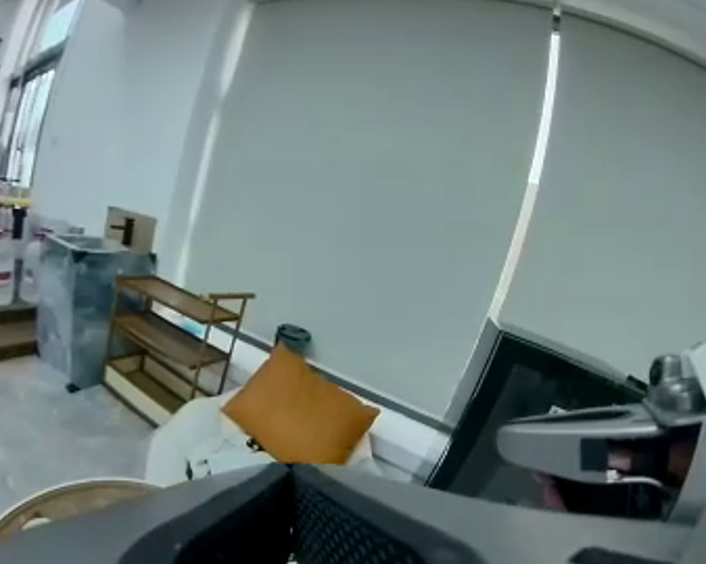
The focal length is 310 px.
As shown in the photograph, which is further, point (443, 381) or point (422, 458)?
point (443, 381)

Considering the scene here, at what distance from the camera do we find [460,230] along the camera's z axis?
1.423 metres

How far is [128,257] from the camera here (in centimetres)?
140.3

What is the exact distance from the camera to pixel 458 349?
1.429 meters

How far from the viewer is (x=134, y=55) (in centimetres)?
173.3

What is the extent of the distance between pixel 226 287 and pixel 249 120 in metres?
1.008

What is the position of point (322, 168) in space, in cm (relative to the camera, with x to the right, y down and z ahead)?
(-14.1, -58.5, 158.3)

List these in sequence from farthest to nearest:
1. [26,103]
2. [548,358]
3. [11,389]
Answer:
1. [26,103]
2. [11,389]
3. [548,358]

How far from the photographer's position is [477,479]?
2.061 ft

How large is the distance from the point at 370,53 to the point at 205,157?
1.122m

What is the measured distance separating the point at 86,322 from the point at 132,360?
40.0cm

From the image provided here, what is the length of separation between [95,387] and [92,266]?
72.3cm

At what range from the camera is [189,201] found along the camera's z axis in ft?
5.714

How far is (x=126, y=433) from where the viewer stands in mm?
1145

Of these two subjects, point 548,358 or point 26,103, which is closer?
point 548,358

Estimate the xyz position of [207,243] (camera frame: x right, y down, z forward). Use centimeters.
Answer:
(-87.5, -25.2, 178.7)

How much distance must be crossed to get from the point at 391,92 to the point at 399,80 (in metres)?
0.078

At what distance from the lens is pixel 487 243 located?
1.393 metres

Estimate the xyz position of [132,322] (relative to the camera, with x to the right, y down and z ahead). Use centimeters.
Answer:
(-114.8, 20.2, 138.6)

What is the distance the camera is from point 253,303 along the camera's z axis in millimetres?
1706

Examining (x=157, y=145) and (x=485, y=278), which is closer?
(x=485, y=278)

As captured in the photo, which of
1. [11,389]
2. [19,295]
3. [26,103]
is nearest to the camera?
[11,389]

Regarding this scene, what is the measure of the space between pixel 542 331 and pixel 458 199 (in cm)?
67.8
